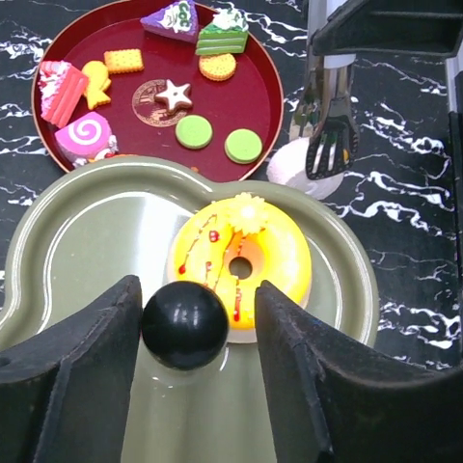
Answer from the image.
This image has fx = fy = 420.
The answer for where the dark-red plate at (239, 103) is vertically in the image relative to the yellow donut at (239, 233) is up.
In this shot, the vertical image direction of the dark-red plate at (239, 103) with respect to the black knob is up.
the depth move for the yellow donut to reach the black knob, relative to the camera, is closer
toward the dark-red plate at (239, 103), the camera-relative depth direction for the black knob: farther
